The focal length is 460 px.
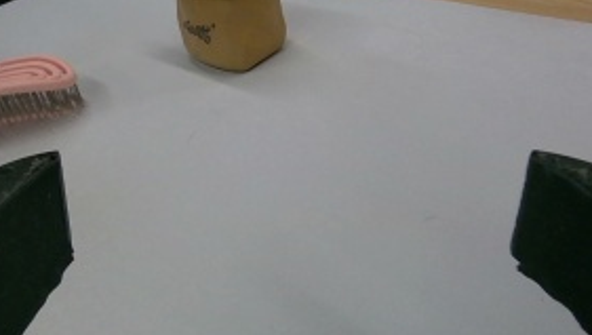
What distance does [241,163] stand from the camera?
260 mm

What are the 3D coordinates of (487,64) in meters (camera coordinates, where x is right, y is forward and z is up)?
(0.125, 0.311, 0.068)

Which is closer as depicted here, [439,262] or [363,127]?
[439,262]

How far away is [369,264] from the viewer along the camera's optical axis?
0.663 feet

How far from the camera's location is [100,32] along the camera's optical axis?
1.407ft

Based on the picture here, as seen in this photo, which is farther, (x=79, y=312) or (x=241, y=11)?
(x=241, y=11)

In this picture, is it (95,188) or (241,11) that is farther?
(241,11)

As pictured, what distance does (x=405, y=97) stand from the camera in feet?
0.953

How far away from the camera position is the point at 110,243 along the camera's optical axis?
0.736 feet

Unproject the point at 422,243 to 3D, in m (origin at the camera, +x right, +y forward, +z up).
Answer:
(0.054, 0.208, -0.033)

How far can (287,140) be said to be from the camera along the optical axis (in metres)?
0.271

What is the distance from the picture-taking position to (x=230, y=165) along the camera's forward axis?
259 millimetres

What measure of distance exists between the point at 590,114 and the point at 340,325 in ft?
0.607

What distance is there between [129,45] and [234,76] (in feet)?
0.433

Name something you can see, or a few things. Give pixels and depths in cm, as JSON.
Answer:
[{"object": "tan pouch cup", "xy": [230, 3], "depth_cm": 30.0}]

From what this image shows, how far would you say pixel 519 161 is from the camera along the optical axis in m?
0.240

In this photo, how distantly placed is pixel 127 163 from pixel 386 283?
0.544 ft

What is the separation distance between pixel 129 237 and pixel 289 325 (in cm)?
9.5
